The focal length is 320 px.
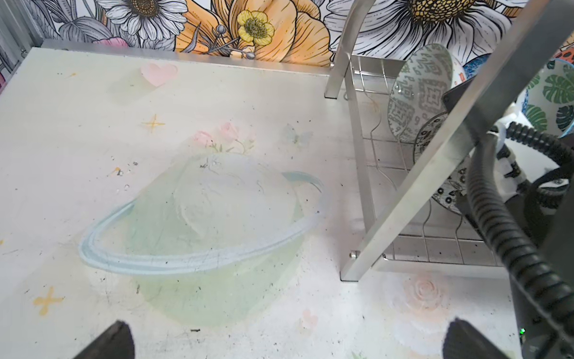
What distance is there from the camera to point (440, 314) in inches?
13.80

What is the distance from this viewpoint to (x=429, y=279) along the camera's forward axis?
1.212 ft

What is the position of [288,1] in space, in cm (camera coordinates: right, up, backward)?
(0.2, 25.0, -46.8)

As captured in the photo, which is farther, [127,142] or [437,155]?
[127,142]

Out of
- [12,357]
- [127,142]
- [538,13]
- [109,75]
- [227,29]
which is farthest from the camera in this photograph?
[227,29]

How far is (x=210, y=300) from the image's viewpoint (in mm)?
331

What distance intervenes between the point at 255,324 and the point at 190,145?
22.2 cm

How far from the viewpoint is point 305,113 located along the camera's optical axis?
0.476 meters

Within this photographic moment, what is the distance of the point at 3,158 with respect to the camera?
0.381 m

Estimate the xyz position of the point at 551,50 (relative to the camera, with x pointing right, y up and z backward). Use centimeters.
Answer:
(11.0, 5.0, -12.9)

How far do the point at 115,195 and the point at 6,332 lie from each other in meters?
0.144

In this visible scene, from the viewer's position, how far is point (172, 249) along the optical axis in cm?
35.2

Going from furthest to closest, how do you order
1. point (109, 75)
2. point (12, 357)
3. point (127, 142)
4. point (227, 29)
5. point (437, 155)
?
point (227, 29), point (109, 75), point (127, 142), point (12, 357), point (437, 155)

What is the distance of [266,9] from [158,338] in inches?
16.78

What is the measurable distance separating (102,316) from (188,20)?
1.309 feet

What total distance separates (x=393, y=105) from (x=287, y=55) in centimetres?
20.4

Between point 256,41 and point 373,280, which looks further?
point 256,41

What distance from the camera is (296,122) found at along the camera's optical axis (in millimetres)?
467

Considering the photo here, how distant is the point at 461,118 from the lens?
163mm

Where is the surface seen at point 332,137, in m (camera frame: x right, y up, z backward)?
(0.064, 0.057, -0.459)

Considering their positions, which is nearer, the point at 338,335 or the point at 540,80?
the point at 338,335

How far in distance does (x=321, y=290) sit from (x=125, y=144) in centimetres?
29.3

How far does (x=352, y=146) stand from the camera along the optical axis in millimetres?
455
